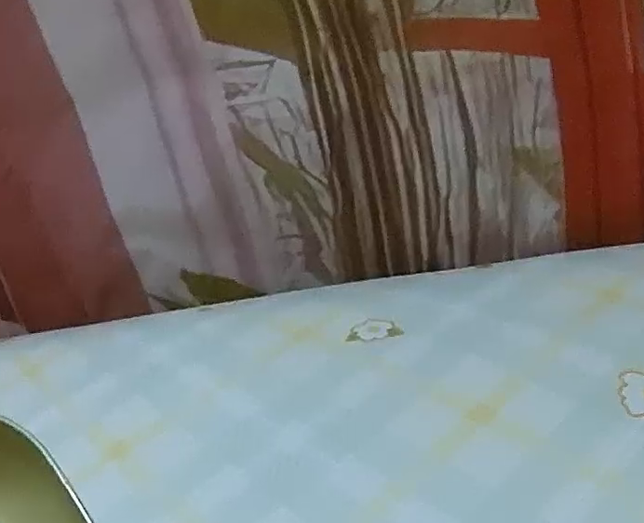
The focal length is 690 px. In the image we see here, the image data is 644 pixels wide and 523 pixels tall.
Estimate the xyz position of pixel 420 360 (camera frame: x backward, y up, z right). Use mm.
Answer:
(-317, -44, 46)

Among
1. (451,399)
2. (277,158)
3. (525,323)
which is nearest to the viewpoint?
(451,399)

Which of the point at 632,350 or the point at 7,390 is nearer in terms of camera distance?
the point at 632,350

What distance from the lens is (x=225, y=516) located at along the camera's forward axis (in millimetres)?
248

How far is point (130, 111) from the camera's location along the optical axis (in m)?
0.418

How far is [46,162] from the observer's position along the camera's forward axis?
43.9cm

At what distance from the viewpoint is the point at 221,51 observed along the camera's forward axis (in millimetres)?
397

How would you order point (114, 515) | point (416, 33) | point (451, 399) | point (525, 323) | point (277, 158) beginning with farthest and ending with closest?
point (277, 158), point (416, 33), point (525, 323), point (451, 399), point (114, 515)

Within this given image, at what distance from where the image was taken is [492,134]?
1.320 feet

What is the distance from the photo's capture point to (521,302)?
0.348 meters

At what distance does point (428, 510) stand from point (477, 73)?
0.252m

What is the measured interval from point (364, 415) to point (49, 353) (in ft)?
0.693

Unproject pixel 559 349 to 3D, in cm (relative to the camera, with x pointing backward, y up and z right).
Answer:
(-30.9, -3.5, 11.2)

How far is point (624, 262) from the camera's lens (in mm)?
375

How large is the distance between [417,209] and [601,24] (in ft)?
0.549

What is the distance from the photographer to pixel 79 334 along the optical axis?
0.411 metres

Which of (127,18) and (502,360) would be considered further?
(127,18)

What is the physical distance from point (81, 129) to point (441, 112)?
0.731ft

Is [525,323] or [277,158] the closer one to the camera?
[525,323]

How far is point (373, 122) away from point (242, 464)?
0.739 ft

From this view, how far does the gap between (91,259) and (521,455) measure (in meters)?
0.337

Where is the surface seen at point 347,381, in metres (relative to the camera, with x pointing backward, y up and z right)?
(-0.312, -0.053, 0.012)

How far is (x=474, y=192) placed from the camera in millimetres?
421
